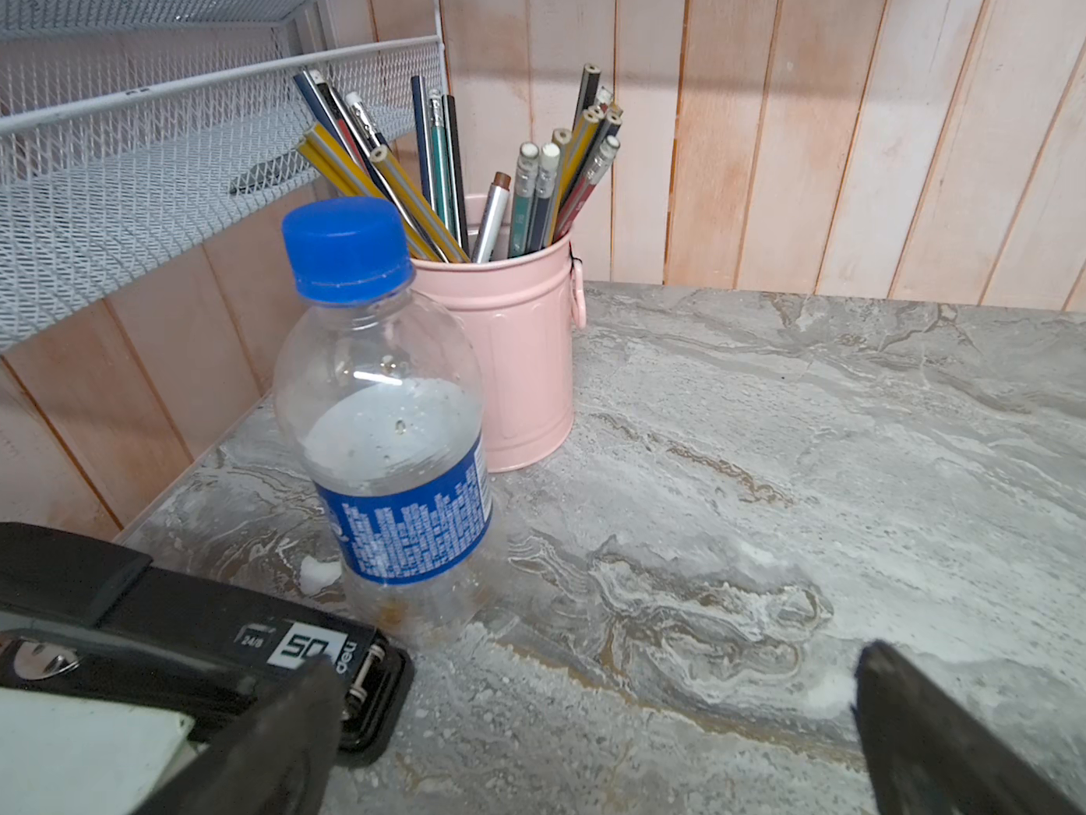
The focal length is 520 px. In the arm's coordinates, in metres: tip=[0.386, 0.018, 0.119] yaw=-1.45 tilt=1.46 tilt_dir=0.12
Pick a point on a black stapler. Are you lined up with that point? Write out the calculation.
Black stapler: at (149, 613)
Where the gripper would land if lowered straight down: below the picture
Gap right in the picture: about -0.147 m
Gap up in the picture: about 0.050 m
Picture right, in the arm's axes = (cos(yaw), sin(yaw)) = (cos(-1.45), sin(-1.45)) = (0.121, -0.993)
Picture up, in the arm's axes = (-sin(yaw), cos(yaw)) = (0.993, 0.121)
Move = gap right * picture right + gap up * picture up = -0.147 * (0.121, -0.993) + 0.050 * (0.993, 0.121) = (0.032, 0.152) m
New position = tip + move = (0.386, 0.018) + (0.032, 0.152) = (0.418, 0.170) m
Length of the move = sqrt(0.032^2 + 0.152^2) = 0.155 m
Lined up (within 0.02 m)? 0.155 >= 0.02, so no
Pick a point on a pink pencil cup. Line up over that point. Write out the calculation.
Pink pencil cup: at (513, 355)
Where the gripper would land if lowered straight down: below the picture
Gap right in the picture: about -0.041 m
Gap up in the picture: about 0.161 m
Picture right, in the arm's axes = (cos(yaw), sin(yaw)) = (cos(-1.45), sin(-1.45)) = (0.121, -0.993)
Picture up, in the arm's axes = (-sin(yaw), cos(yaw)) = (0.993, 0.121)
Move = gap right * picture right + gap up * picture up = -0.041 * (0.121, -0.993) + 0.161 * (0.993, 0.121) = (0.155, 0.060) m
New position = tip + move = (0.386, 0.018) + (0.155, 0.060) = (0.541, 0.078) m
Length of the move = sqrt(0.155^2 + 0.060^2) = 0.166 m
Lined up before the move (within 0.02 m)? 0.166 >= 0.02, so no
